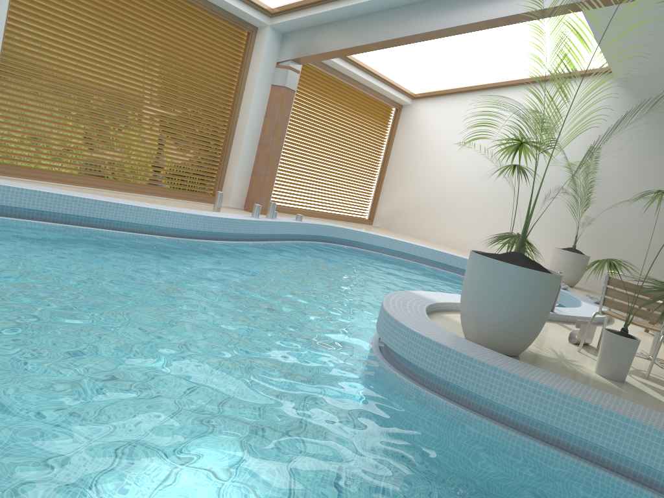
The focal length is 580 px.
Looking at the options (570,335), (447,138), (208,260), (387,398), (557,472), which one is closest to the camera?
(557,472)

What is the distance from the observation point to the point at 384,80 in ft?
40.7

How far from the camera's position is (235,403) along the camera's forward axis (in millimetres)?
2807

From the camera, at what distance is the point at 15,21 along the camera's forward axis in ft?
22.1

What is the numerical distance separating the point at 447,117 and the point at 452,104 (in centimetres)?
31

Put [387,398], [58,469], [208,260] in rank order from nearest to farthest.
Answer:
[58,469]
[387,398]
[208,260]

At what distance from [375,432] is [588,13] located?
273cm

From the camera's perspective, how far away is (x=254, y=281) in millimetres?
5713

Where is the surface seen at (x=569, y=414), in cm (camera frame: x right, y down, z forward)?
(131, 91, 317)

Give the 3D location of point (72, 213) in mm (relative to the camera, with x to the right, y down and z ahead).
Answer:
(-2771, -385, 6152)

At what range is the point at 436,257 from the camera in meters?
10.7

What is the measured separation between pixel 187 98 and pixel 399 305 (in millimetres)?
6044

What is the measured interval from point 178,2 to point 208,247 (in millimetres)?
3939

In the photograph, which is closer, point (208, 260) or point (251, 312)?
point (251, 312)

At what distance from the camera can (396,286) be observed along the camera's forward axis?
7496mm

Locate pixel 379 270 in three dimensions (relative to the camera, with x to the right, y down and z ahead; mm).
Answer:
(718, 318, 8667)

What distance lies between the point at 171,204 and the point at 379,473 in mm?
6440

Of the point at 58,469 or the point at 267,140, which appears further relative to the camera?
the point at 267,140

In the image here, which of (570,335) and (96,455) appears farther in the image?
(570,335)

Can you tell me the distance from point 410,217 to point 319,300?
852 centimetres

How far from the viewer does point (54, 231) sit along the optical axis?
573cm

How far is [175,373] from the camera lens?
118 inches

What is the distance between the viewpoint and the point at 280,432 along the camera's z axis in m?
2.63
